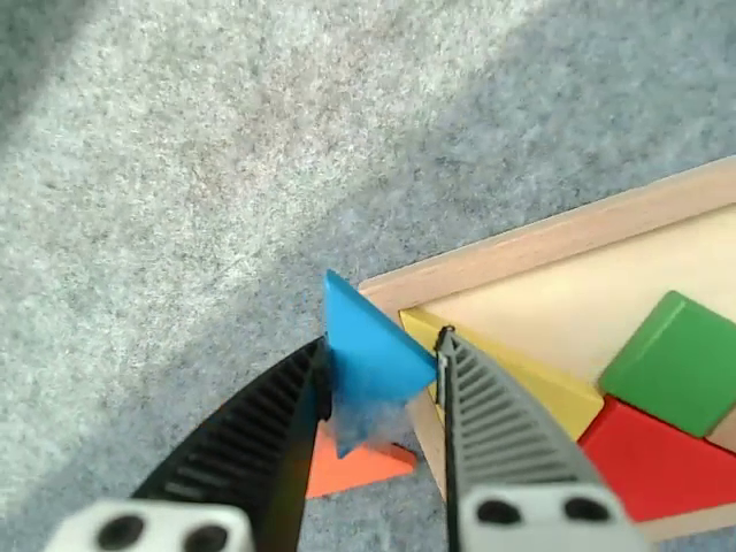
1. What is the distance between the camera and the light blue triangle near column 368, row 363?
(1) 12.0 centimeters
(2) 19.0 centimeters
(1) 12.0 centimeters
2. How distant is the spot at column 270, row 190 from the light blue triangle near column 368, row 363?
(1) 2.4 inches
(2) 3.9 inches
(1) 2.4 inches
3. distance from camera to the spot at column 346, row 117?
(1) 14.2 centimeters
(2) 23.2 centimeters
(1) 14.2 centimeters
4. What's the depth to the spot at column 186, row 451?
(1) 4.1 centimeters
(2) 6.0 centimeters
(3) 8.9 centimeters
(3) 8.9 centimeters
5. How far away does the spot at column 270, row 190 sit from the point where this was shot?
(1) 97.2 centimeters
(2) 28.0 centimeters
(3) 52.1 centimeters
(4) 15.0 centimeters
(4) 15.0 centimeters
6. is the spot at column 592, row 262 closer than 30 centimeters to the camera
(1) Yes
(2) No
(1) Yes
